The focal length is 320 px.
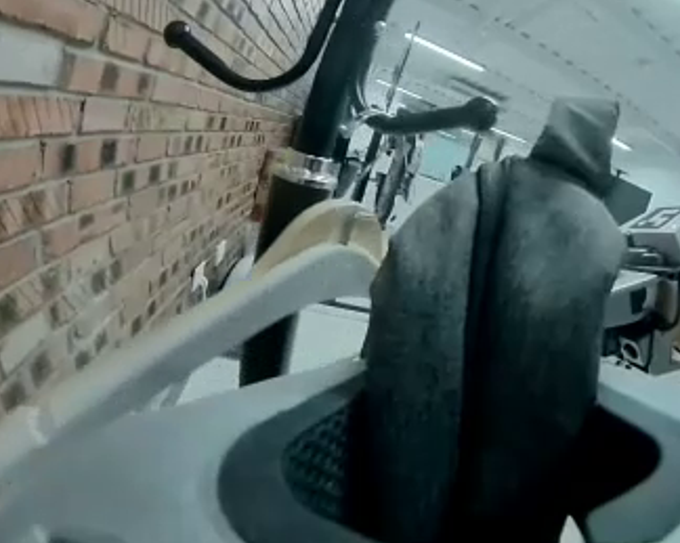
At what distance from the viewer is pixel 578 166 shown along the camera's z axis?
0.07 metres

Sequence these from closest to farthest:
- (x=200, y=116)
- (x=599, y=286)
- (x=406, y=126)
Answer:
(x=599, y=286)
(x=406, y=126)
(x=200, y=116)

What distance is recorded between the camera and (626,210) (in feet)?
9.45

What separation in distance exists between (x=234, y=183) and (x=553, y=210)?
4.575 ft

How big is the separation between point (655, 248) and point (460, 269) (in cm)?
26.5

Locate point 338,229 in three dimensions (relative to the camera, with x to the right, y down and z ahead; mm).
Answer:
(-1, -29, 226)

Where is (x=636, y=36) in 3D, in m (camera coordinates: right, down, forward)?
(2.337, -1.993, 1.378)

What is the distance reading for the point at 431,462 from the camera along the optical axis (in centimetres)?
8.7

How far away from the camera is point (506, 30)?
2.63m

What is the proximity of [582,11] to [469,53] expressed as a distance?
1749 mm

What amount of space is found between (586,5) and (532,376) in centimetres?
309.0

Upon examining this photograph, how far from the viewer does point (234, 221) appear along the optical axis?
1493 millimetres

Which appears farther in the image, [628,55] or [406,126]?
[628,55]

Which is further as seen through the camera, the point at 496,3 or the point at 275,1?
the point at 496,3

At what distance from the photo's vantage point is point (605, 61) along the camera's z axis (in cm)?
215.5

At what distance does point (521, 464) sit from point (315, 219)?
177 millimetres

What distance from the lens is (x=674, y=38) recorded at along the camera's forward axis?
117.9 centimetres

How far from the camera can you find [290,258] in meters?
0.21

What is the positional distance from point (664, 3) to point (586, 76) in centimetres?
198.6

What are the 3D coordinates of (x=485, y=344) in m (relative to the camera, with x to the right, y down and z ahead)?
(0.038, 0.022, 0.081)

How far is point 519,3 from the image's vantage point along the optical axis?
206.4 cm

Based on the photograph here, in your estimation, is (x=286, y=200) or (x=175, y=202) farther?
(x=175, y=202)

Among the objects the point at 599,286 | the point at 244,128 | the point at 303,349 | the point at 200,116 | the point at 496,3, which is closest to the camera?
the point at 599,286
